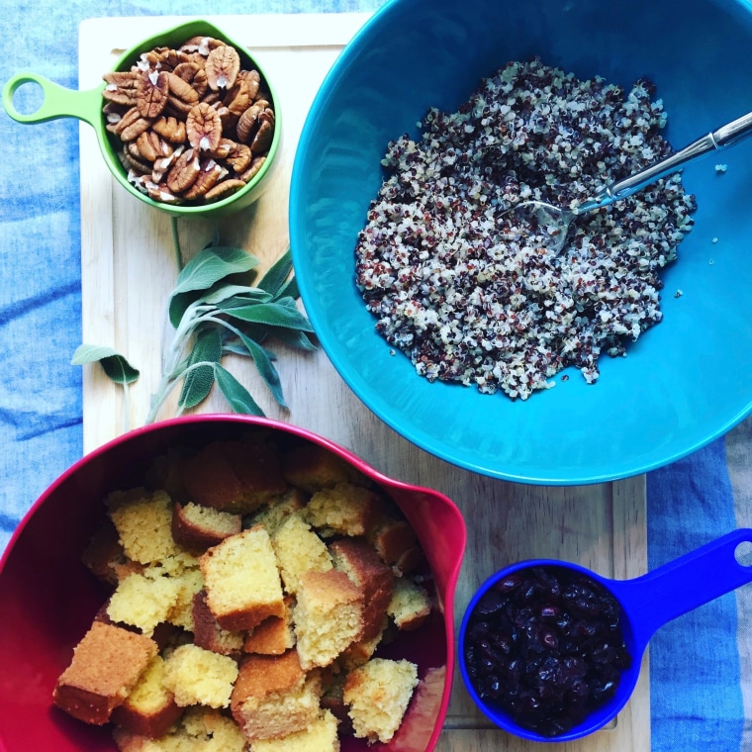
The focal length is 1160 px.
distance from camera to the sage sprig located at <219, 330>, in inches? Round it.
Close to 24 inches.
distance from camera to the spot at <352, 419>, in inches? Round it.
Close to 24 inches.
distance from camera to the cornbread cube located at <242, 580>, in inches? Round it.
Close to 22 inches.
